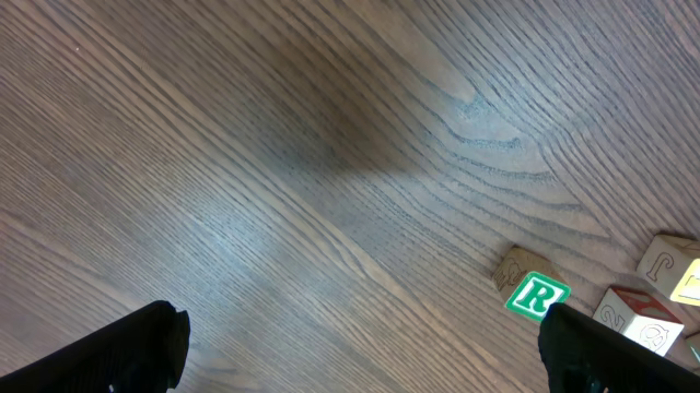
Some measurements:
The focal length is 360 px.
Question: How far are the point at (x=478, y=99) and the point at (x=259, y=139) from each other?
[A] 136 mm [B] 55 mm [C] 87 mm
Answer: A

Question: Give me the depth of the point at (x=129, y=180).
[A] 244 mm [B] 165 mm
Answer: A

Question: The point at (x=259, y=139) and the point at (x=165, y=345): which is further from the camera?
[A] the point at (x=259, y=139) [B] the point at (x=165, y=345)
Answer: A

